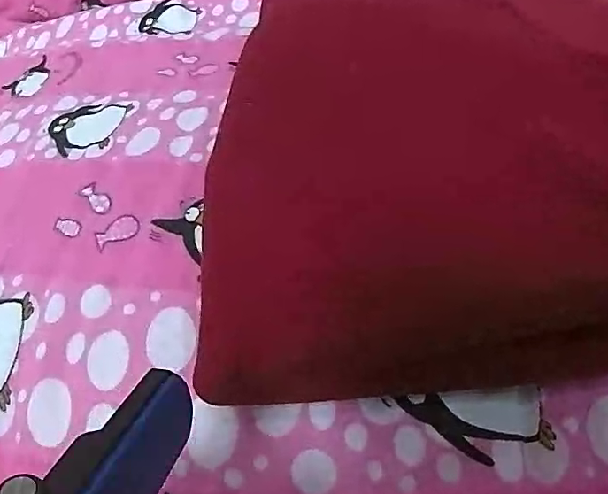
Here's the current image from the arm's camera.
How far does the camera sit from the spot at (234, 400)?
(A) 49.0 cm (B) 23.5 cm (C) 16.3 cm (D) 34.0 cm
-> C
How far does the camera sit from the spot at (339, 393)?
(A) 10.3 cm (B) 15.9 cm
-> B
How far does the camera sit from the spot at (291, 13)?
(A) 16.1 cm (B) 25.3 cm
-> B
